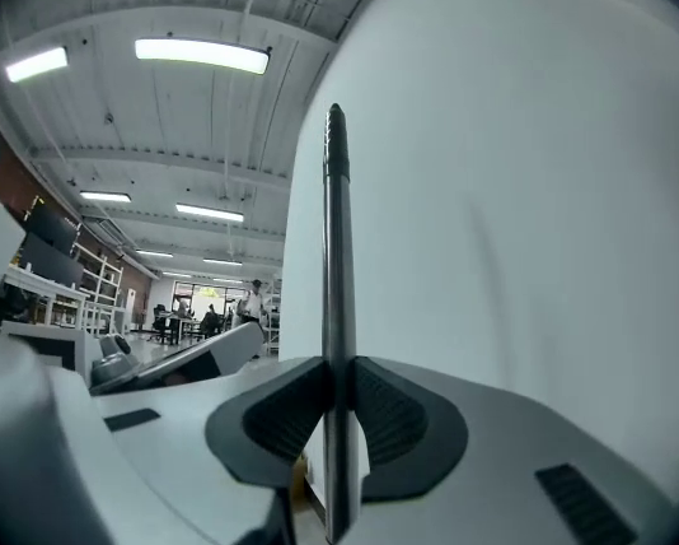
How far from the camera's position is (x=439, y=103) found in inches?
9.12

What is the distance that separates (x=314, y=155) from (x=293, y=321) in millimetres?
851

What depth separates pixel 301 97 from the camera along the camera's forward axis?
69.25 inches

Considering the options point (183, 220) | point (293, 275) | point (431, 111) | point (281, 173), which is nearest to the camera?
point (431, 111)

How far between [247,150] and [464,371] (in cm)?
338.5

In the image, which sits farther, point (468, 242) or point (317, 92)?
point (317, 92)

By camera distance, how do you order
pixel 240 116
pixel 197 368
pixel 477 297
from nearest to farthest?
pixel 197 368 → pixel 477 297 → pixel 240 116

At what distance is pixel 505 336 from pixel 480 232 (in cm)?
11.4

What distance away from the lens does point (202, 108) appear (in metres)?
1.655

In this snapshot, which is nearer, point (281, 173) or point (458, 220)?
point (458, 220)

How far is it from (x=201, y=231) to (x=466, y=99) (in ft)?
18.036

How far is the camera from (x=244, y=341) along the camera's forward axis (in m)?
0.167

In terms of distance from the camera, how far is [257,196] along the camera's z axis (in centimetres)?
353.8

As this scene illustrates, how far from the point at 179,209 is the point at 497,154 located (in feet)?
14.219

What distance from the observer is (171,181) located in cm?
272.4

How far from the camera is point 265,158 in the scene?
264.3 cm

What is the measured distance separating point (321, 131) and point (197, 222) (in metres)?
4.796

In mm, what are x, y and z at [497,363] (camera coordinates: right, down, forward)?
(156, 93, 150)

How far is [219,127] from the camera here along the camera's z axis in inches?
78.36

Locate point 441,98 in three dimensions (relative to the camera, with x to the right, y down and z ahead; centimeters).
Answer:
(17.2, -28.7, 22.6)

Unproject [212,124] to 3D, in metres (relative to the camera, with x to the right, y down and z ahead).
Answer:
(-1.739, -1.987, 1.910)

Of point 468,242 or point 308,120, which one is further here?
point 308,120

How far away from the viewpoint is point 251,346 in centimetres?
16.9
